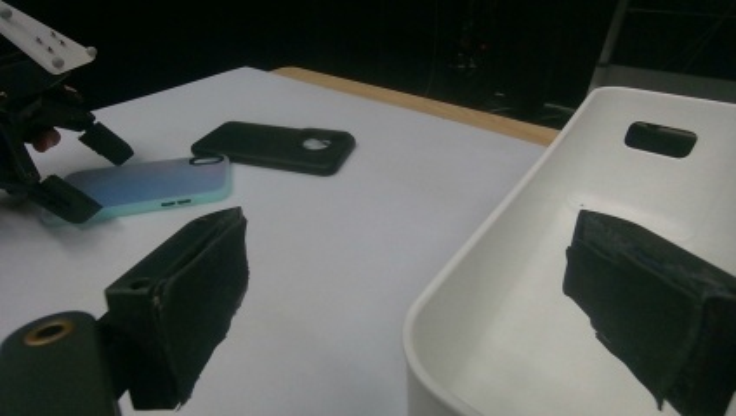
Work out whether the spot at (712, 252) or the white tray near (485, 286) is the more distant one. spot at (712, 252)
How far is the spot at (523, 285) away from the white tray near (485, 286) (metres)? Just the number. 0.081
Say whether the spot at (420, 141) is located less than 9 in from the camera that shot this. No
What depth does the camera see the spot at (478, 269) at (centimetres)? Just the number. 15.3
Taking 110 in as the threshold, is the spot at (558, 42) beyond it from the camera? No
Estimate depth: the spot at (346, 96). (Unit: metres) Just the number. 0.538
